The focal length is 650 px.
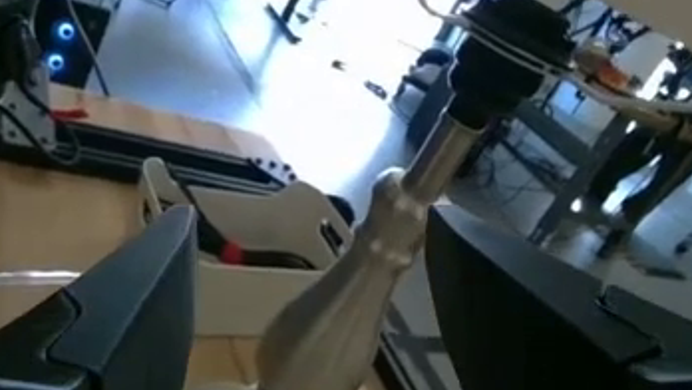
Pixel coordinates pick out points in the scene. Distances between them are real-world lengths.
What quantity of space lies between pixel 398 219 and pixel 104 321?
9.97 inches

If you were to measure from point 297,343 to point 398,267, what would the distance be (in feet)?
0.221

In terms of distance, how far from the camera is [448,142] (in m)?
0.304

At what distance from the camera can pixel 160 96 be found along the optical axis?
2.842 metres

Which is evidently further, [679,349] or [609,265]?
[609,265]

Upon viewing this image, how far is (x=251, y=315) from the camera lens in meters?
0.537

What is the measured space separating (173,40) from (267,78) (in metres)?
0.583

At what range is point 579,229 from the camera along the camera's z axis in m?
3.996

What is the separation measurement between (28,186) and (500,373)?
57.2 cm

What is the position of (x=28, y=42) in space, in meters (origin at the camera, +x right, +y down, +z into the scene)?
(-0.279, -0.133, 0.529)

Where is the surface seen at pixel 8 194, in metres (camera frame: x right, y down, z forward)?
(-0.299, 0.000, 0.545)

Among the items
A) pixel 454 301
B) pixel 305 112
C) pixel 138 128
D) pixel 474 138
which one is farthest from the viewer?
pixel 305 112

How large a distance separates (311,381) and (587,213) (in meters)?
3.842

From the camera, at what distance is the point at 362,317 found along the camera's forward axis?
33.7 centimetres

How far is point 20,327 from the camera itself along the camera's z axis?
0.064 meters

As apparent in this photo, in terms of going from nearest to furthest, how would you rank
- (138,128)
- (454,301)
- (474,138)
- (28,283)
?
(454,301) → (474,138) → (28,283) → (138,128)

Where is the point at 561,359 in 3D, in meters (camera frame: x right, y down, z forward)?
(0.022, 0.017, 0.073)

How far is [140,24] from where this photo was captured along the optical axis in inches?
137.18

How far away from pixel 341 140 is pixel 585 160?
1.262m

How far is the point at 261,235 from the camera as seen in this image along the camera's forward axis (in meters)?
0.667

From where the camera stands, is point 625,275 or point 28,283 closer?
point 28,283

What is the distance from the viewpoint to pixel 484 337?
0.090m

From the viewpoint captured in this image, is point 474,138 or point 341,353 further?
point 341,353
